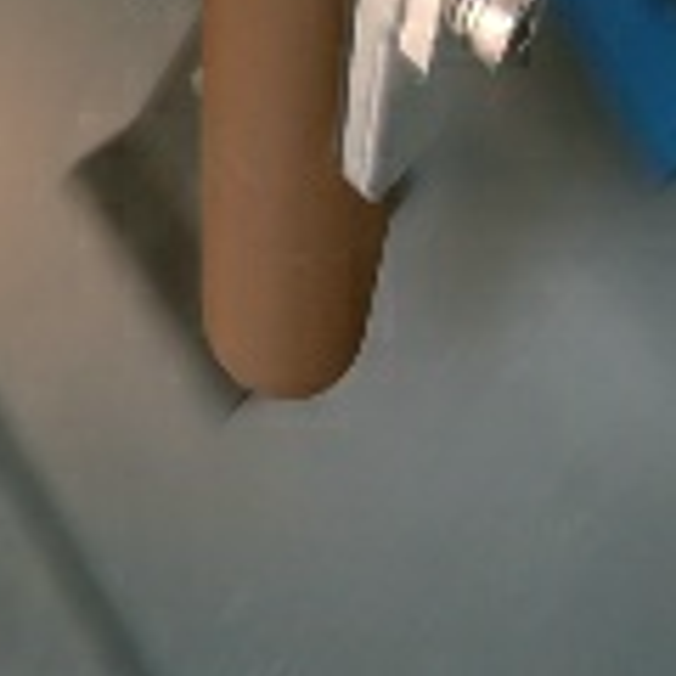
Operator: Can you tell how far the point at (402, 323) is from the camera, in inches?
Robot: 15.7 in.
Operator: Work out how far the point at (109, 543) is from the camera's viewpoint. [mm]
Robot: 450 mm.
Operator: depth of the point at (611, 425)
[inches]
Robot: 14.8 in.
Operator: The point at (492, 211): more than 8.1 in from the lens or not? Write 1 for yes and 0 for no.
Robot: 1
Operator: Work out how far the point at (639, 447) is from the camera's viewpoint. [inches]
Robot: 14.7 in.
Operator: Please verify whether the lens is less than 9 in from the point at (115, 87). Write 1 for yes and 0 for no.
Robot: 0
